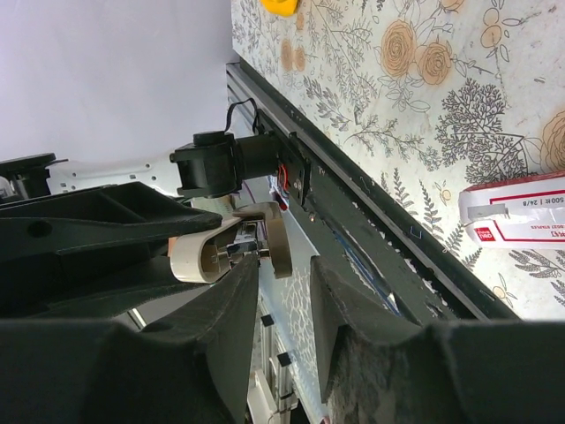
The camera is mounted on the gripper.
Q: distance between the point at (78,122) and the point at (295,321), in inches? 22.7
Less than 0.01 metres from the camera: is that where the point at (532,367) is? No
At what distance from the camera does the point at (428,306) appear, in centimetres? 29.1
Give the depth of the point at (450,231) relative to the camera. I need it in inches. 9.9
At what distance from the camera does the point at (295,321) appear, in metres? 0.660
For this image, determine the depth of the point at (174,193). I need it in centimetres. 47.0
